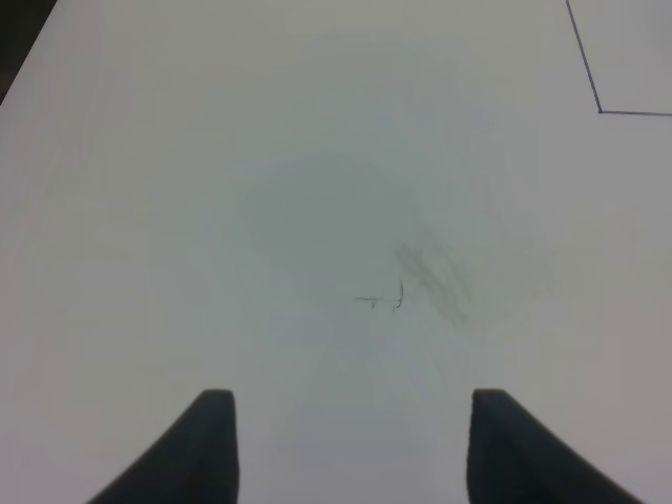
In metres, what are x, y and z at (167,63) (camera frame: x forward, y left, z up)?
(0.539, 0.140, 0.155)

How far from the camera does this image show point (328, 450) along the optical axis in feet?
1.17

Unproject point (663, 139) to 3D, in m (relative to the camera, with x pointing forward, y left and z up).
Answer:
(0.485, -0.247, 0.082)

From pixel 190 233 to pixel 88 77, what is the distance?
0.19 metres

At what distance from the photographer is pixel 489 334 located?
39.6 centimetres

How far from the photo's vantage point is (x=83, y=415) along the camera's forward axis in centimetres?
37.0

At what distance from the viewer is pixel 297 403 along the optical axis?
37.2 centimetres

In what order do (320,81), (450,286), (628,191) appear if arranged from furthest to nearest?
(320,81)
(628,191)
(450,286)

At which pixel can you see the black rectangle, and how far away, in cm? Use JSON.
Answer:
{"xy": [600, 108], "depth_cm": 50.4}

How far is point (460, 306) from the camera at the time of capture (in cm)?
40.7

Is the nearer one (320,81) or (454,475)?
(454,475)

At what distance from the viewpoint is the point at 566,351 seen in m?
0.39

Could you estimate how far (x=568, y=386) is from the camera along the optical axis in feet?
1.24

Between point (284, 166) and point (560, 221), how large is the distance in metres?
0.20

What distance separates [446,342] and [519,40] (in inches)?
11.74

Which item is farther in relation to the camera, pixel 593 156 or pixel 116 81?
pixel 116 81

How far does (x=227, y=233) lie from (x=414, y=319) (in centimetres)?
14.1

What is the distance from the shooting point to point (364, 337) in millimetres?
395
